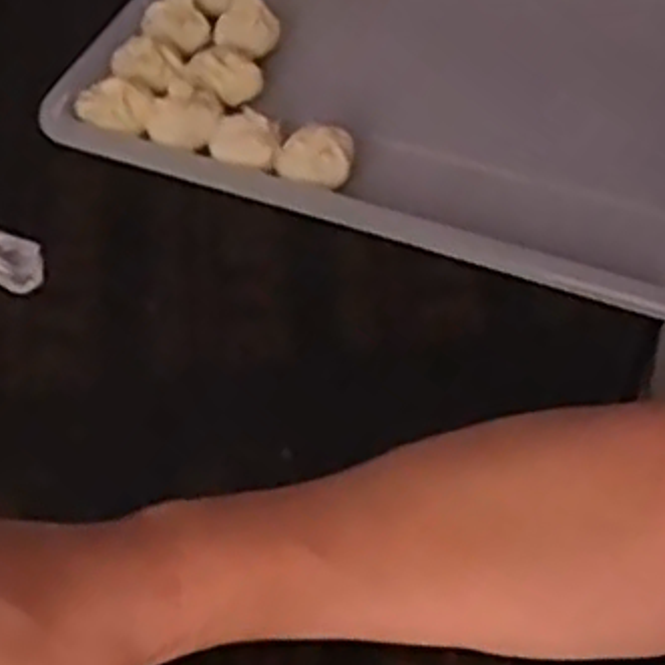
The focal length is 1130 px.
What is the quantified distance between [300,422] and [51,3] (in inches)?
11.53

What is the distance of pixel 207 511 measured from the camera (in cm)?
36.3

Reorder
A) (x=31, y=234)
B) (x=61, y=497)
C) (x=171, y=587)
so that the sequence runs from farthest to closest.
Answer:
(x=31, y=234) > (x=61, y=497) > (x=171, y=587)

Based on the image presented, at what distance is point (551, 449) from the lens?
0.370 m

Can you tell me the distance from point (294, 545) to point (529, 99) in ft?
0.898

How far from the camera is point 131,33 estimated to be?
0.571m

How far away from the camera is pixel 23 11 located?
0.608 meters

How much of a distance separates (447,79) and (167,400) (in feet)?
0.673

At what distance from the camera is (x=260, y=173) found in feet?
1.664

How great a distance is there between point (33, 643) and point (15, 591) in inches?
0.61

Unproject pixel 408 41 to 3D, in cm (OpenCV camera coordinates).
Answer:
(3.7, -13.9, 54.4)

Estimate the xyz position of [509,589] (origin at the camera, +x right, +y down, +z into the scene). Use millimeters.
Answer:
(56, 82, 357)

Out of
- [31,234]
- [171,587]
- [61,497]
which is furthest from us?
[31,234]

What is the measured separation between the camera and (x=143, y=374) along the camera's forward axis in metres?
0.474

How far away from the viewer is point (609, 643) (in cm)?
36.5

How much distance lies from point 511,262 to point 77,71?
0.243m

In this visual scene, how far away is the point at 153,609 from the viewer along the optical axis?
0.339 meters

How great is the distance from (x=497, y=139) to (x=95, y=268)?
19.1 centimetres

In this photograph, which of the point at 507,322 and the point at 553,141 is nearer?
the point at 507,322

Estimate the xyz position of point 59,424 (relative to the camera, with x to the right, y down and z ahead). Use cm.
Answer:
(-11.1, 3.8, 46.4)

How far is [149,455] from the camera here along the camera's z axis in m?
0.453

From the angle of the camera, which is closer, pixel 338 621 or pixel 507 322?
pixel 338 621
